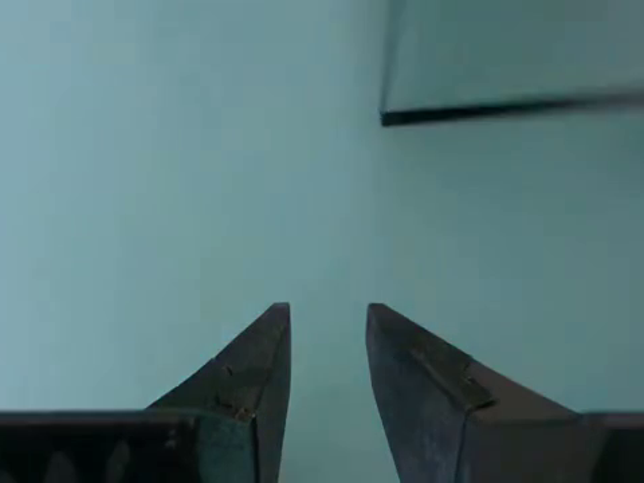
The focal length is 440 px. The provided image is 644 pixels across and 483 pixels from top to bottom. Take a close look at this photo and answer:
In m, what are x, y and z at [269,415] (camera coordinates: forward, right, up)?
(0.069, -0.009, -0.028)

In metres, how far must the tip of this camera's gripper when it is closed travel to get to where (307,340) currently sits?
0.20

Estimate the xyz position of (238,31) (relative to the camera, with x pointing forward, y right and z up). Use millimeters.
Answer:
(349, -69, 171)

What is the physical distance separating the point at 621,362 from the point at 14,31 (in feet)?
1.76

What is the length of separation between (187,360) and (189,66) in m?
0.23

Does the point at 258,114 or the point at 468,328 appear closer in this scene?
the point at 468,328

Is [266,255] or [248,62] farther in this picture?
[248,62]

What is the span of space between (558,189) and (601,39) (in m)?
0.12

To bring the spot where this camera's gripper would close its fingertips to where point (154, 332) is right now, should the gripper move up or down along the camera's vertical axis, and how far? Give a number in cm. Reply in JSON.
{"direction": "down", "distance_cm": 4.6}

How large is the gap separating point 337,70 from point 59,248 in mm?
256

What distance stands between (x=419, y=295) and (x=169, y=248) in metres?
0.18

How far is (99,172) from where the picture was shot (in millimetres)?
334

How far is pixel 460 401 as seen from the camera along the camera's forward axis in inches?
2.43

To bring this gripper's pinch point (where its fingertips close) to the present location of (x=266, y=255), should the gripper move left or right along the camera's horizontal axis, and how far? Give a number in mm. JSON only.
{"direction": "left", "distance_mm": 42}

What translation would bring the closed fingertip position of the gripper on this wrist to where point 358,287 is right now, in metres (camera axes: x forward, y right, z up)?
(0.194, 0.023, -0.012)

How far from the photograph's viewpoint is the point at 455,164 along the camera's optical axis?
0.32 m

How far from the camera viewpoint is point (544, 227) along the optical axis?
0.995 ft

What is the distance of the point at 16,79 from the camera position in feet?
1.17

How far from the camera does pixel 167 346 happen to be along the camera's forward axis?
304 millimetres

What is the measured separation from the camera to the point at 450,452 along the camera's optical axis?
64 millimetres

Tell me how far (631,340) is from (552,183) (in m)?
0.11

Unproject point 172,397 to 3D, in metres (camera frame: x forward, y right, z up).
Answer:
(0.060, -0.021, -0.022)

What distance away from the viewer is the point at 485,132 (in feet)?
1.05

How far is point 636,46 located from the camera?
324 mm
